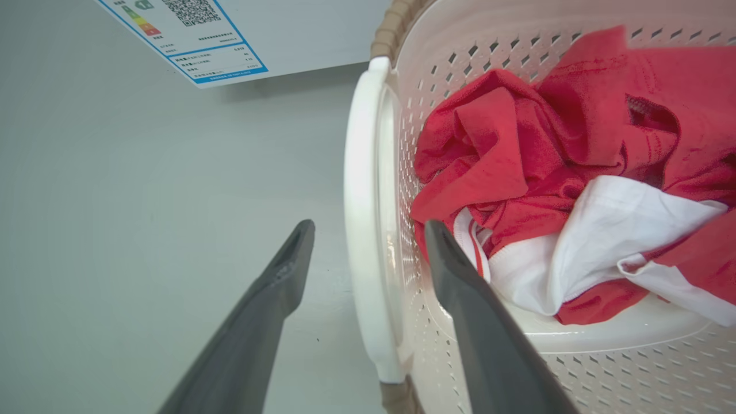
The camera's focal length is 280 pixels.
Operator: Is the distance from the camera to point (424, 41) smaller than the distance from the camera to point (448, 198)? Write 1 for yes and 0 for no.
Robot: 1
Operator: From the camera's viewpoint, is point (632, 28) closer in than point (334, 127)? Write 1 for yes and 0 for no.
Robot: 1
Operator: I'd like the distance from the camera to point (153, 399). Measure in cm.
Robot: 25.8 centimetres
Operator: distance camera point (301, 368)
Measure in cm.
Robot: 24.7 centimetres
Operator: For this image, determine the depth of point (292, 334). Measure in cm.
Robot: 25.3 centimetres
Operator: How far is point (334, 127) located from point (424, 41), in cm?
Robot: 15.3 centimetres
